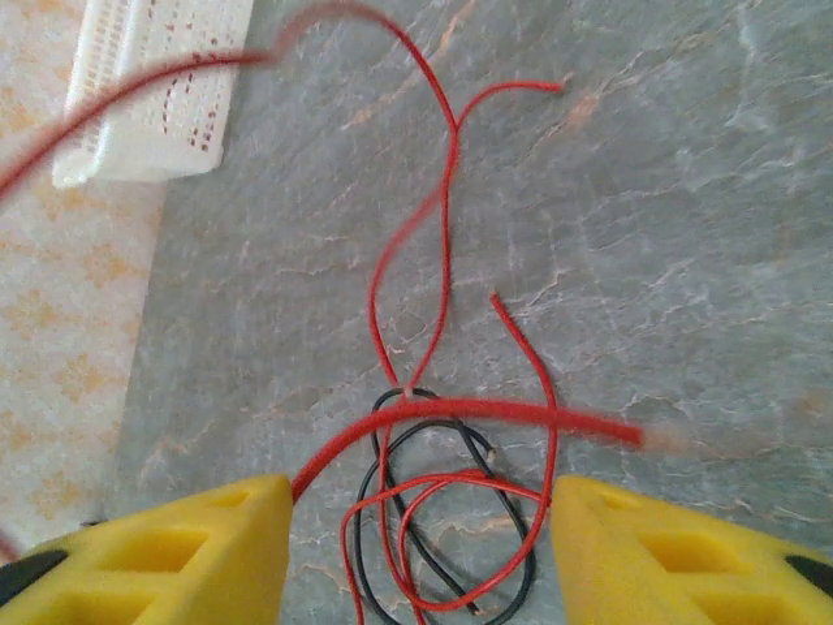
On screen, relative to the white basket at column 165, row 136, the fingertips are lower.
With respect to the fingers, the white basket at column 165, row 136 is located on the left.
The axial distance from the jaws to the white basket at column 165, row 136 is 15 in.
